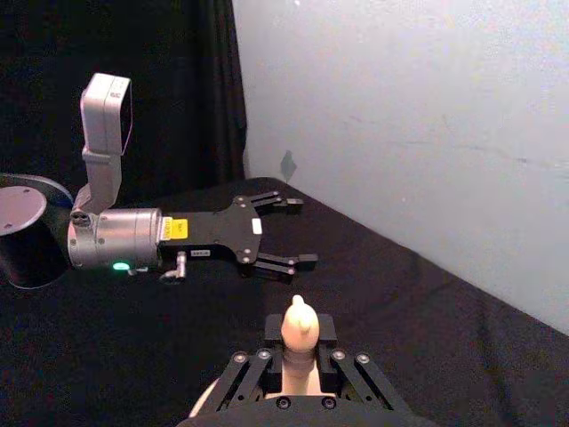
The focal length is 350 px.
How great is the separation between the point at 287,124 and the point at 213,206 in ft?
0.790

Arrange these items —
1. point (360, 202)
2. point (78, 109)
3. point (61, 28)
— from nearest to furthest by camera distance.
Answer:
1. point (360, 202)
2. point (61, 28)
3. point (78, 109)

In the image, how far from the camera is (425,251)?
1.733 ft

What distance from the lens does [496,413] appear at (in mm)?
305

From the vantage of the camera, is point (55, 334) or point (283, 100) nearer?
point (55, 334)

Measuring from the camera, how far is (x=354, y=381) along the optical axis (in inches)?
4.70

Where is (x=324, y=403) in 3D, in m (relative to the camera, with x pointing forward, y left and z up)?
(0.097, -0.012, -0.053)

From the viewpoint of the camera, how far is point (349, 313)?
1.397 ft

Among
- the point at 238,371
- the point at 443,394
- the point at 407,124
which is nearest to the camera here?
the point at 238,371

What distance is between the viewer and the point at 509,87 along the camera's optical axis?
14.69 inches

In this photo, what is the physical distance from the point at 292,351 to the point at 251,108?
0.817 meters

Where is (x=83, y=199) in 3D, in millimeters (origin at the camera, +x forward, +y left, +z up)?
(283, 162, 11)

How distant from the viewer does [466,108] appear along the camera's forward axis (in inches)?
16.52

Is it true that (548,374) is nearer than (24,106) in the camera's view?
Yes

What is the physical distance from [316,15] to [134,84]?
465 mm

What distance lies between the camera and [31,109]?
740 millimetres

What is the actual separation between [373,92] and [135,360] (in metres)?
0.482

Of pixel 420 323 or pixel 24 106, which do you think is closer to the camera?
pixel 420 323

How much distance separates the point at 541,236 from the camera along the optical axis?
1.258 feet

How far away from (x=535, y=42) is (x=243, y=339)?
43.0 cm

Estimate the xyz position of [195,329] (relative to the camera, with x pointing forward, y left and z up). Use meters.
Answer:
(0.404, 0.101, -0.134)

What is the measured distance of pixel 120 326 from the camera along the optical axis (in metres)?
0.408

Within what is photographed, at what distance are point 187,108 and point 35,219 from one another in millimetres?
679
